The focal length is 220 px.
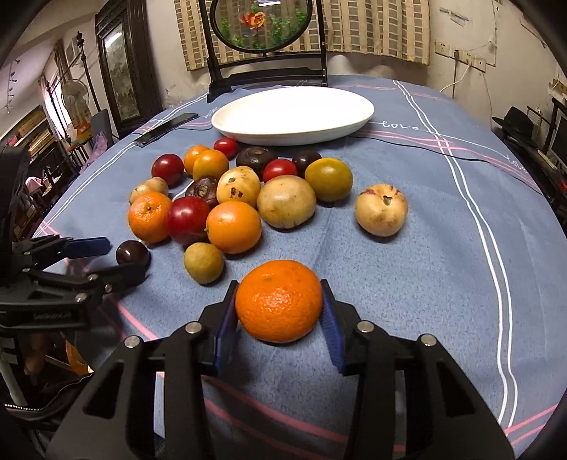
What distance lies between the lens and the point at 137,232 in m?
0.154

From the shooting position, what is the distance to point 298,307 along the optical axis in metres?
0.090

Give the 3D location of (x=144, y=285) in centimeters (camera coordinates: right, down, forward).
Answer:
(-10.5, 4.2, 14.0)

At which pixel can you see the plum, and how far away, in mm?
[133, 252], 145 mm

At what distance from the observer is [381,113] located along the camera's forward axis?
0.324 meters

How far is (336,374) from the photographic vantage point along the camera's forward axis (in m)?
0.090

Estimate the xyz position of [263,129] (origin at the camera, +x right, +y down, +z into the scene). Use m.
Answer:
(-0.026, -0.154, 0.304)

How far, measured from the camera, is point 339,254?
0.145 meters

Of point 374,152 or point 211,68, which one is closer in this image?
point 374,152

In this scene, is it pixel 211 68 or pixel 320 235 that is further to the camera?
pixel 211 68

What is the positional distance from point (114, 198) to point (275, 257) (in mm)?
263

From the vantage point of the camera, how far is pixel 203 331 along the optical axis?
0.071 m

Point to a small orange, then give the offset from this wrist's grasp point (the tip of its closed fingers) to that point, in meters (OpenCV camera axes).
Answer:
[280,301], offset (-0.001, -0.006, -0.039)

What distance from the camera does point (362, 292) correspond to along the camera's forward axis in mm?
124

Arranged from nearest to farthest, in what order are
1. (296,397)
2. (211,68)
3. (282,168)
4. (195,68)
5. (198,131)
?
(296,397) → (282,168) → (198,131) → (211,68) → (195,68)

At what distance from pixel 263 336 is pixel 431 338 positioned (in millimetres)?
71

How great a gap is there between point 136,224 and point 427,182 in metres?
0.279

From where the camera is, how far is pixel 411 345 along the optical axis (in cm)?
6.5

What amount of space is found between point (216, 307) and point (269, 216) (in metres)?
0.083
